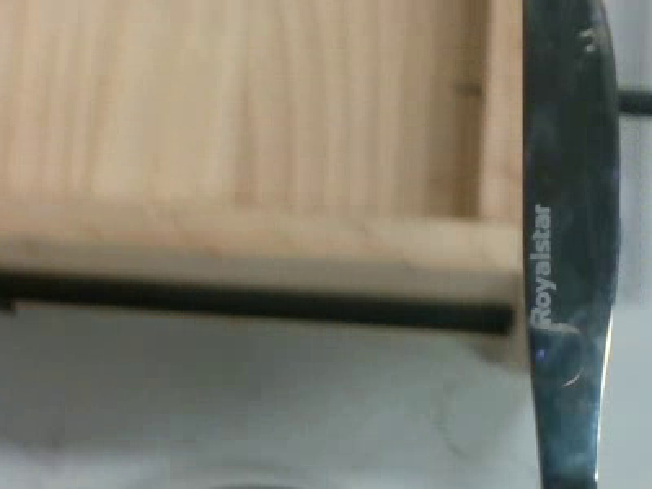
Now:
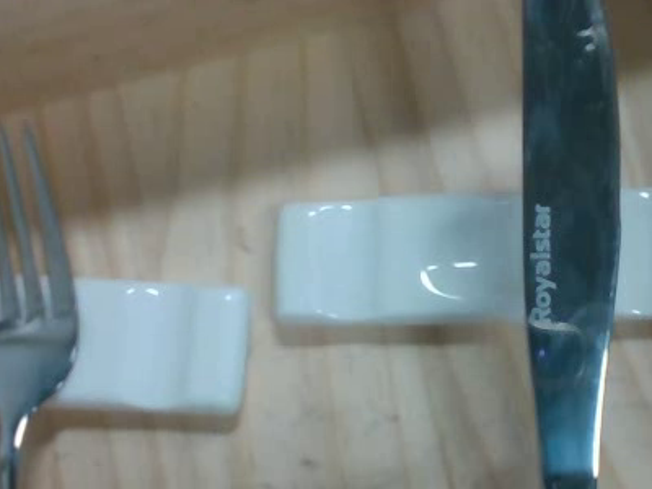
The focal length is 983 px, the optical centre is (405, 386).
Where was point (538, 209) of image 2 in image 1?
moved
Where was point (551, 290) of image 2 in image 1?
moved
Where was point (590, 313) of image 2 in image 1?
moved
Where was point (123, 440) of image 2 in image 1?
out of view
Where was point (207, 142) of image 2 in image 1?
out of view
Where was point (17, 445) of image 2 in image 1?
out of view
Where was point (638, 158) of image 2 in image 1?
out of view
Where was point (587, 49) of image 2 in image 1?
moved
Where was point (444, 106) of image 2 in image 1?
out of view
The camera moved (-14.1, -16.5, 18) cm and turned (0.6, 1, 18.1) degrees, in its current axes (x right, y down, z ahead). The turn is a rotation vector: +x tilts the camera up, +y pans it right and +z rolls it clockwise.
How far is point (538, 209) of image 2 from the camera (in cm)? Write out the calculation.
Same point in image 1: it moved, so can't triangulate
Depth by eye ≈ 17.3 cm
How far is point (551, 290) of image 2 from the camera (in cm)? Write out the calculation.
Same point in image 1: it moved, so can't triangulate
Depth by eye ≈ 17.4 cm
